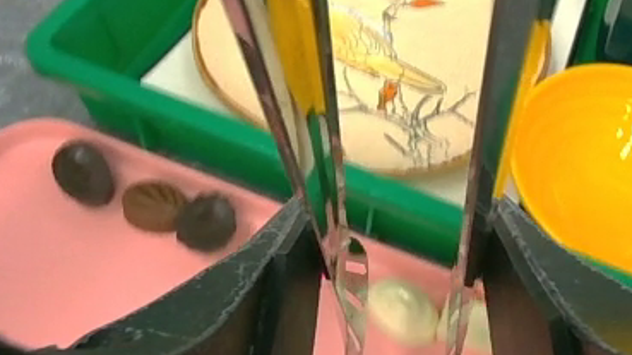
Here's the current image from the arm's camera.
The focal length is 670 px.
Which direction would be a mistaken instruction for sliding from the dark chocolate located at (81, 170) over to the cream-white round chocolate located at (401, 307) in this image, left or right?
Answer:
left
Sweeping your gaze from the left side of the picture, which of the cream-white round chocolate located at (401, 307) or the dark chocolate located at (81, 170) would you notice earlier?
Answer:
the dark chocolate
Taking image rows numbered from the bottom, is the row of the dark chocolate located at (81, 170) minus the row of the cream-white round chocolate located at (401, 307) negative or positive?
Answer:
positive
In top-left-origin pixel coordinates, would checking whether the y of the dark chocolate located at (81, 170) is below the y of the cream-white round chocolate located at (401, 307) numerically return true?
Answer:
yes
